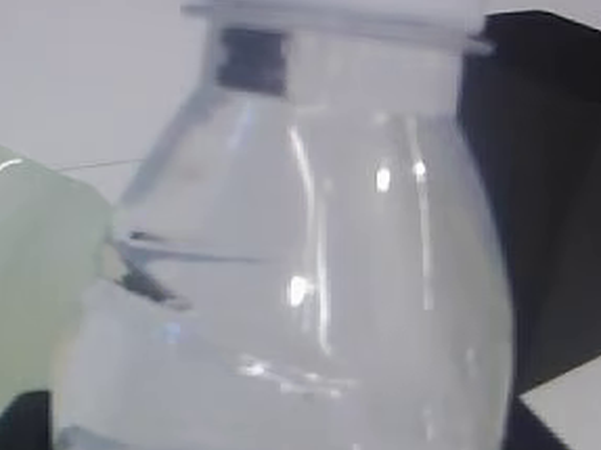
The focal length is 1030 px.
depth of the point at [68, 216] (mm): 294
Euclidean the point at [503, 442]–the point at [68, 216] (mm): 208
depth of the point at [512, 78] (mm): 300
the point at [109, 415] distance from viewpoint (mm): 94
